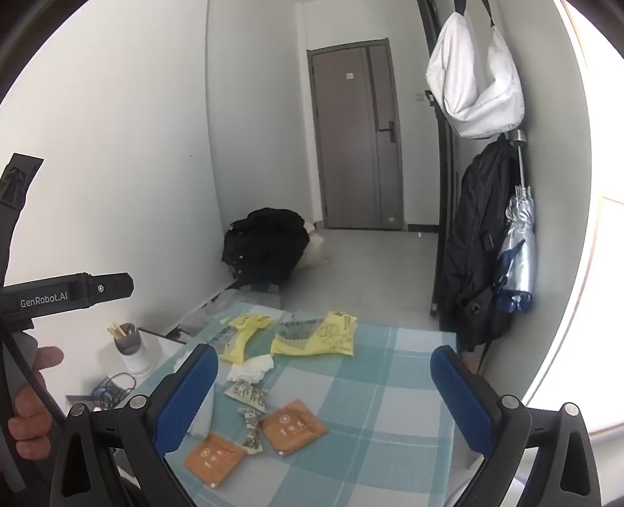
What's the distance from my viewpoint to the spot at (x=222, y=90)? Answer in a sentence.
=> Along the camera's viewing axis, the spot at (x=222, y=90) is 4.1 ft out.
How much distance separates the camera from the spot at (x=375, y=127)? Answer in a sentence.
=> The spot at (x=375, y=127) sits 7.1 ft from the camera.
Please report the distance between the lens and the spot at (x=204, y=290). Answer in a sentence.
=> From where the picture was taken, the spot at (x=204, y=290) is about 4.2 ft away.
